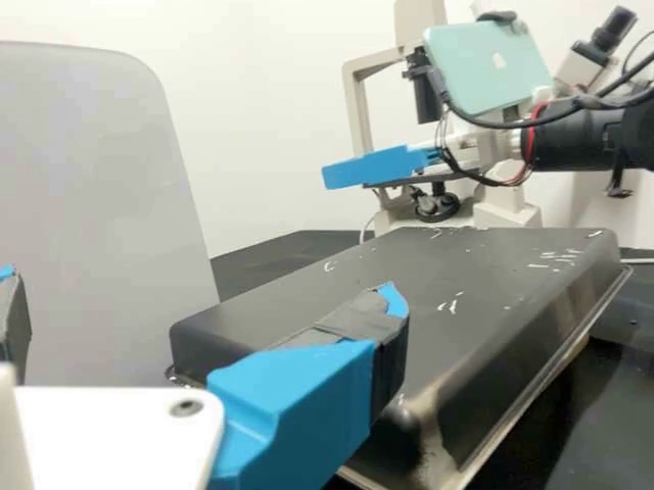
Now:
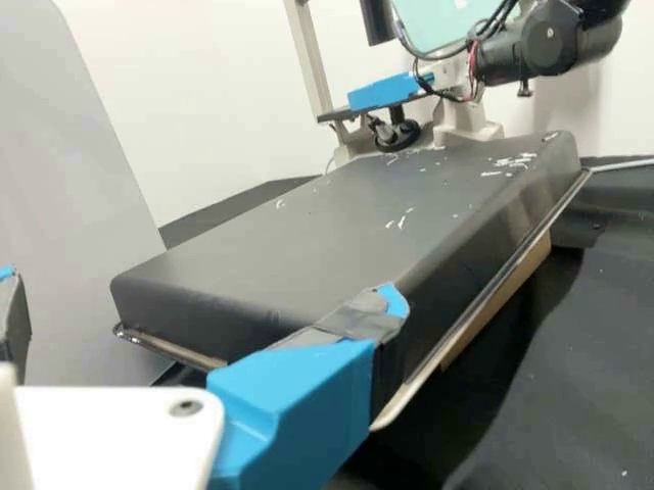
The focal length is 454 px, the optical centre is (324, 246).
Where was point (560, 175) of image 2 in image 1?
[603, 273]
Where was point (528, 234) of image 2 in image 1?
[573, 329]
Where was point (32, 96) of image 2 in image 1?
[128, 155]
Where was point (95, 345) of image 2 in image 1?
[145, 386]
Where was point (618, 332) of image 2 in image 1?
out of view
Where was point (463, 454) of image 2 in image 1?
out of view
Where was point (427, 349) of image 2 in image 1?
[479, 438]
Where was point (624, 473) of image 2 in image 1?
out of view
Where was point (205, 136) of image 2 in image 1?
[248, 183]
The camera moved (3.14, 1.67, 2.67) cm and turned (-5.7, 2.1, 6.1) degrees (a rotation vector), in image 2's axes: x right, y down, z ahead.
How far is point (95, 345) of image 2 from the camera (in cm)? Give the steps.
Same point in image 1: (145, 386)
Lens distortion: small
With the camera's turn undone = (145, 386) rotated by (5.7, -2.1, -6.1) degrees = (144, 358)
Parallax in x = 144 − 95 = 49 px
Pixels from centre = 144 − 324 = -180 px
Depth = (focal length × move right − pixels from centre × move ahead) ÷ parallax = (454 × 3.14 − (-180) × 2.67) ÷ 49 = (1425.56 − (-480.6)) ÷ 49 = 1906.16 ÷ 49 = 38.9 cm
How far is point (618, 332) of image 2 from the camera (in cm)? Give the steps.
Same point in image 1: out of view, so can't triangulate
Estimated depth ≈ 32.1 cm
